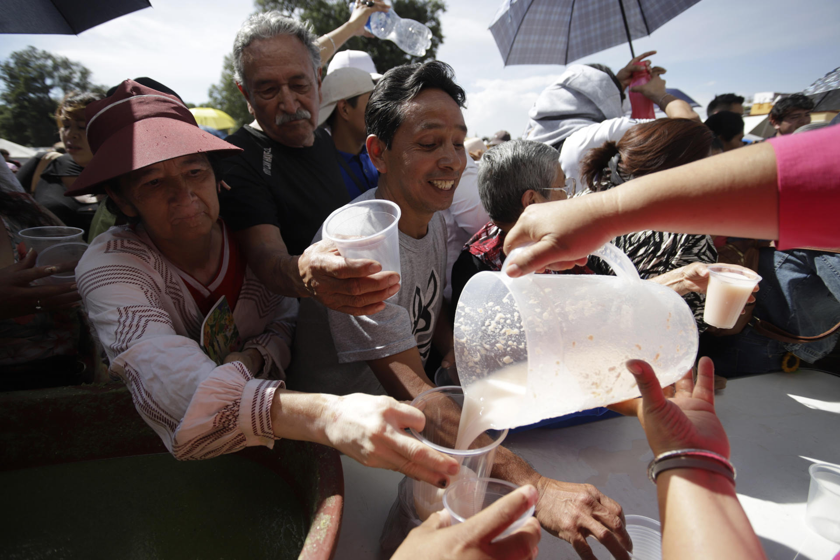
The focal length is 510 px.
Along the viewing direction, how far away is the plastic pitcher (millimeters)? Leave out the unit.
472

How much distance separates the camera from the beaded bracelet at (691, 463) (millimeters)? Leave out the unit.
418

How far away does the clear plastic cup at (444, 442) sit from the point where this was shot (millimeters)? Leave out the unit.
608

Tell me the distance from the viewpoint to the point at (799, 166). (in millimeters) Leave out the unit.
393

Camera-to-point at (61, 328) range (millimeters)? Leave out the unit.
869

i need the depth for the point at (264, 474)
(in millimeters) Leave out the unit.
635

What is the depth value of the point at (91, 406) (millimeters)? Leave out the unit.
615

